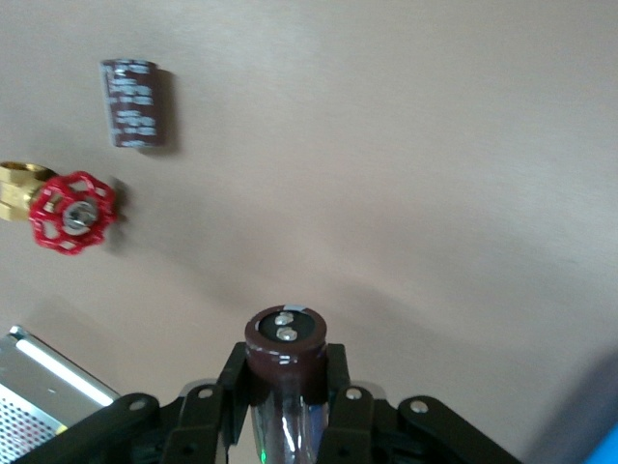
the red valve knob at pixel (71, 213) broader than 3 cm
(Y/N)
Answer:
Y
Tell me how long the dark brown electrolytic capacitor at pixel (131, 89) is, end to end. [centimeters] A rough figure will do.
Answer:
That's around 5 cm.
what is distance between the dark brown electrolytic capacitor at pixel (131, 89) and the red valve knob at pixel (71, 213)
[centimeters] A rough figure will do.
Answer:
My estimate is 8 cm.
